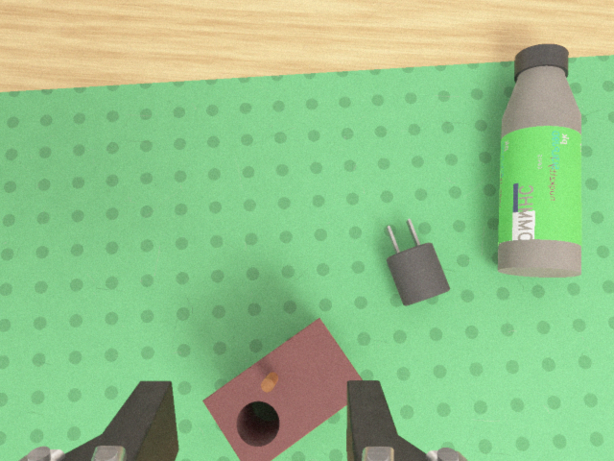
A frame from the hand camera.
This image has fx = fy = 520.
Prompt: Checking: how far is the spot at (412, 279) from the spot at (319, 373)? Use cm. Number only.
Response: 8.0

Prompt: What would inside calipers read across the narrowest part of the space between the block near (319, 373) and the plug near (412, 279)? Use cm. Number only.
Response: 4.5

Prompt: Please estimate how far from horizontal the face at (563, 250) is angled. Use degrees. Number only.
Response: 11

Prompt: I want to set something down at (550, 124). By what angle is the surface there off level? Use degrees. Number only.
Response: 10

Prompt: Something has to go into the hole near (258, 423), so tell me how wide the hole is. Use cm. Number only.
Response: 2.0

